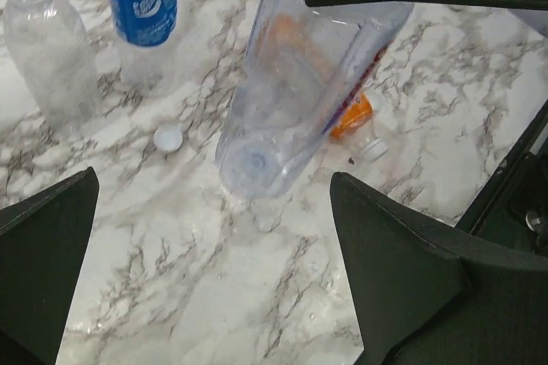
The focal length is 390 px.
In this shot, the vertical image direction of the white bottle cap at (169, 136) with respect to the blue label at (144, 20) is down.
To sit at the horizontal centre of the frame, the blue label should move right.
